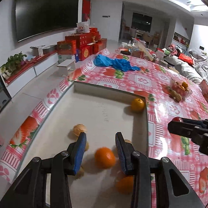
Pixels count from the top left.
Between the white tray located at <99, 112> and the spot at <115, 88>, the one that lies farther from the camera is the spot at <115, 88>.
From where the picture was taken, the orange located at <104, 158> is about 13.1 cm away.
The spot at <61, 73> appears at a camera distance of 134.8 cm.
